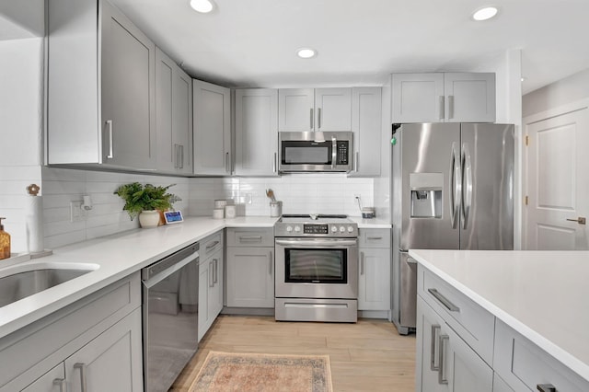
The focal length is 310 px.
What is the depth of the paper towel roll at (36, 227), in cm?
156.1
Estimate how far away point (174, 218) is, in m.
2.936
